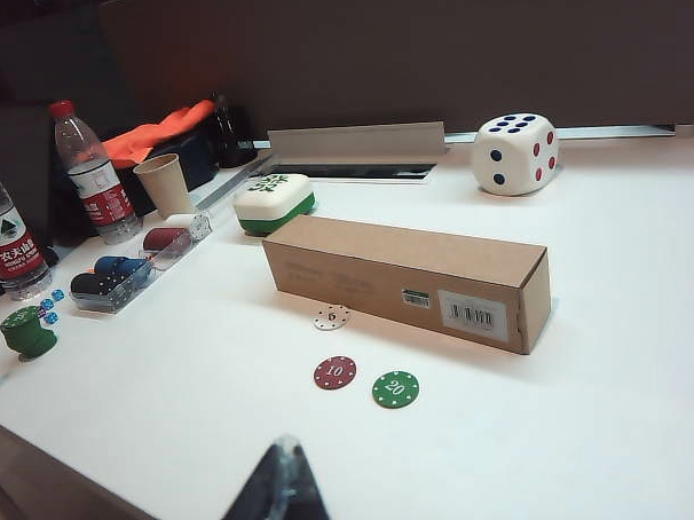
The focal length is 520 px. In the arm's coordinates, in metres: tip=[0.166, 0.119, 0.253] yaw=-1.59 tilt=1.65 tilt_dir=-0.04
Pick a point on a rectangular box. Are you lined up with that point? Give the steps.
Rectangular box: pixel (408, 273)
Going straight down, the gripper lands: below the picture
Offset right in the picture ≈ 0.031 m
Offset up in the picture ≈ 0.334 m
Picture right, in the arm's axes = (cos(yaw), sin(yaw)) = (cos(-1.59), sin(-1.59)) = (-0.019, -1.000)
Picture up, in the arm's axes = (-sin(yaw), cos(yaw)) = (1.000, -0.019)
Move = offset right · picture right + offset up · picture up = 0.031 · (-0.019, -1.000) + 0.334 · (1.000, -0.019) = (0.333, -0.037) m
New position = tip + move = (0.166, 0.119) + (0.333, -0.037) = (0.499, 0.082) m
Distance to move = √(0.333² + (-0.037)²) = 0.335 m
Lined up (within 0.02 m)? 0.335 ≥ 0.02, so no
